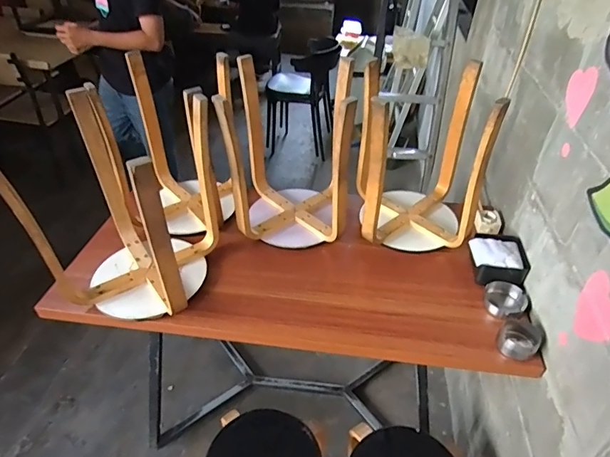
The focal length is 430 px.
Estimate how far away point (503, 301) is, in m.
1.01
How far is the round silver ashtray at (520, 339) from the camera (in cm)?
94.5
